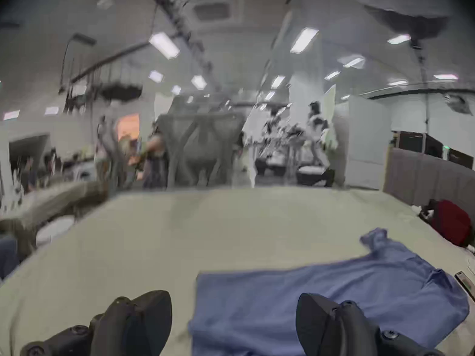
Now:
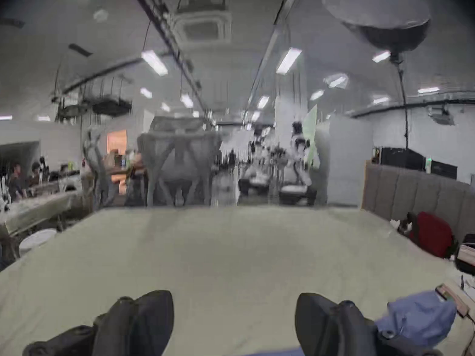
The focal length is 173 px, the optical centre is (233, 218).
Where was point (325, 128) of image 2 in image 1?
[344, 110]
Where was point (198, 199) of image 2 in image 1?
[221, 179]
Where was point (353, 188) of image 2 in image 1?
[372, 171]
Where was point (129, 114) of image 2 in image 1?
[139, 98]
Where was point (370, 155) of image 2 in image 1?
[388, 138]
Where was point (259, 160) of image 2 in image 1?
[276, 140]
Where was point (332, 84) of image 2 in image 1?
[348, 64]
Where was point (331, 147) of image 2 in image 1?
[349, 128]
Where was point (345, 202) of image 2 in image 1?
[365, 184]
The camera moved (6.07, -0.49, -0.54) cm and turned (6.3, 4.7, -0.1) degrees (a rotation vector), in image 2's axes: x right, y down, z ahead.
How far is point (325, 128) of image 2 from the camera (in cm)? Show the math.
Match in image 1: (344, 110)
Lens distortion: too large to triangulate
Depth: about 283.4 cm
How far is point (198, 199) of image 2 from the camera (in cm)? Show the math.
Match in image 1: (221, 179)
Lens distortion: small
Without the rotation = (221, 179) rotated by (-6.3, -4.7, 0.1) degrees = (207, 198)
Shift in x = 207 - 198 = 9 px, too small to triangulate
Depth: about 122.3 cm
